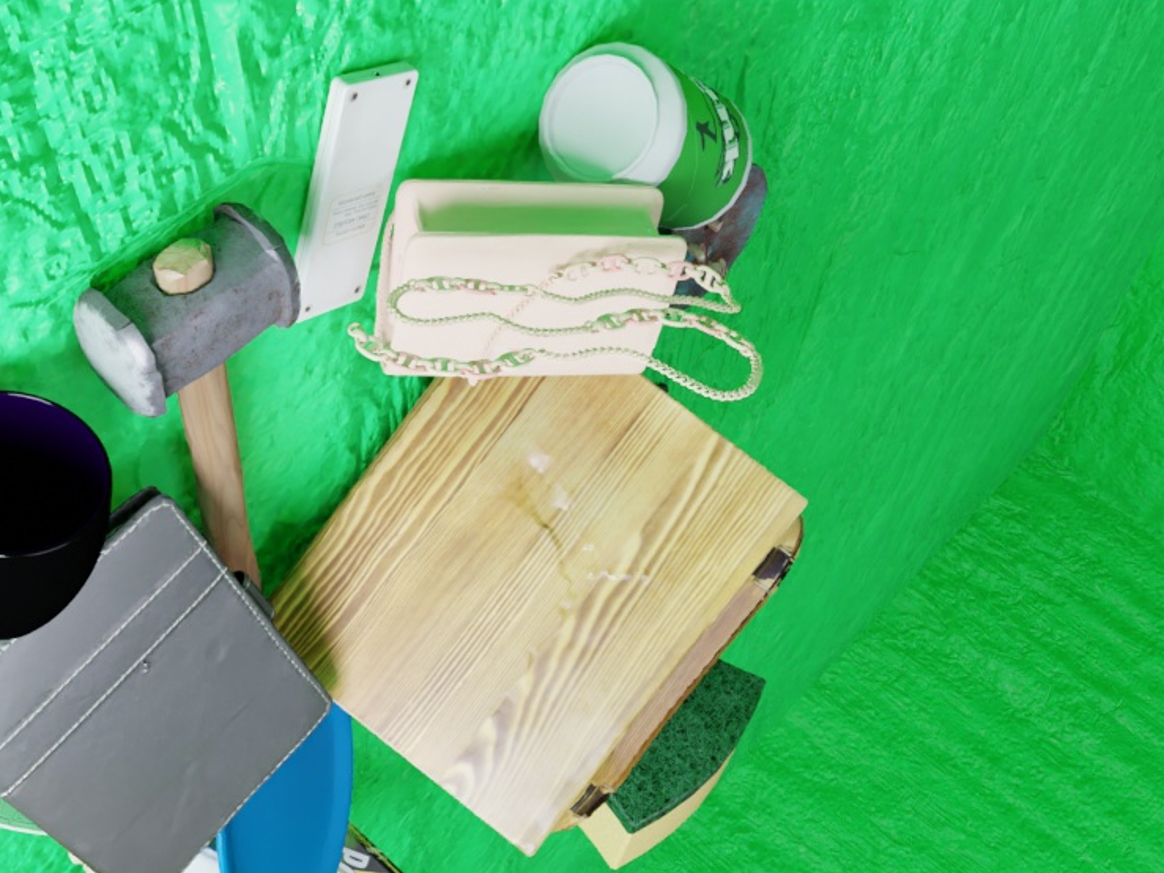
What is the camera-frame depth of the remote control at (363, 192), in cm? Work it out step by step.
Opposite edges: (376, 67), (324, 312)
Actual size across the view ≈ 12.5 cm
Size in pixels = √((376 − 324)² + (312 − 67)²) = 250 px
Focal length ≈ 1450 px
Distance = focal length × actual size ÷ size in pixels = 1450 × 12.5 ÷ 250 = 72.5 cm
